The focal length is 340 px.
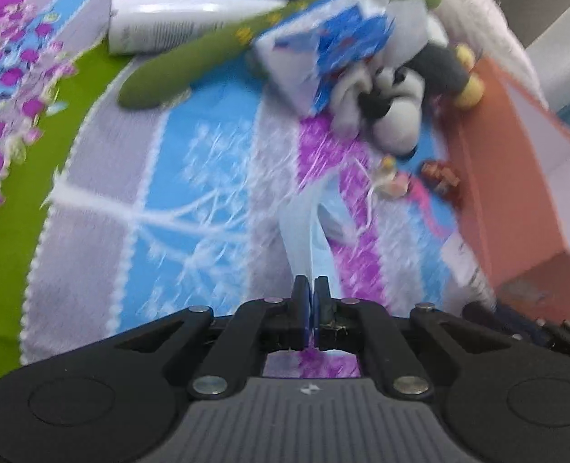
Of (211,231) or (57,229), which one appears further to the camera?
(211,231)

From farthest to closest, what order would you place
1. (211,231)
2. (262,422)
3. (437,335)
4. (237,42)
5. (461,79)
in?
(461,79)
(237,42)
(211,231)
(437,335)
(262,422)

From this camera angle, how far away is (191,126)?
0.859ft

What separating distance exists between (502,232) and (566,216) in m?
0.348

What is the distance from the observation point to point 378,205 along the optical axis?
306 mm

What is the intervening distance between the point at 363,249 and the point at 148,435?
0.811 feet

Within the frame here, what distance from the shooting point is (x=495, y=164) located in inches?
12.63

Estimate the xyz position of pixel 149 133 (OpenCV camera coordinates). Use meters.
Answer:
(-0.106, -0.074, 0.242)

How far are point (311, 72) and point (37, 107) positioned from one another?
231mm

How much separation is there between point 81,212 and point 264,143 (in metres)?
0.163

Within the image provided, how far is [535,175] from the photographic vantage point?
0.856ft

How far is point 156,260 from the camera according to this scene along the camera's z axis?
0.671 feet

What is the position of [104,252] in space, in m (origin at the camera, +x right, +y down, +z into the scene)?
(-0.112, 0.015, 0.191)

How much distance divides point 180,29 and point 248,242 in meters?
0.211

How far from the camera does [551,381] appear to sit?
49 mm

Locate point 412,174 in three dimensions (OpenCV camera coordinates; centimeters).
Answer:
(14.1, -6.2, 35.5)

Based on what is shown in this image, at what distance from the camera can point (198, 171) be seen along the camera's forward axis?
9.73 inches

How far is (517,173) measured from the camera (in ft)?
0.939

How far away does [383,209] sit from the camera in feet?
1.005

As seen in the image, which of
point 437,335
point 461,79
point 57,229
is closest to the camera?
point 437,335

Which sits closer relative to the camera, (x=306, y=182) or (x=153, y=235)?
(x=153, y=235)

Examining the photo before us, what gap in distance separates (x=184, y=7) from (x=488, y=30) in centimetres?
90.0

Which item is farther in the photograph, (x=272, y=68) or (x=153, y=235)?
(x=272, y=68)
